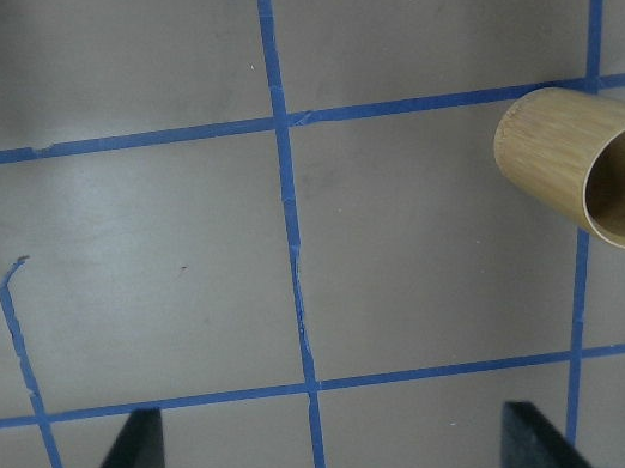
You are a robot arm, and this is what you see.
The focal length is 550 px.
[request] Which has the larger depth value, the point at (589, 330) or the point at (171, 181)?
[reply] The point at (589, 330)
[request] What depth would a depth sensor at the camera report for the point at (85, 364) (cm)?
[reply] 48.4 cm
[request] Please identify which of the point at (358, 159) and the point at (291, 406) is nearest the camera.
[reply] The point at (358, 159)
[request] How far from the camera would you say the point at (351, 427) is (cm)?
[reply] 52.5 cm
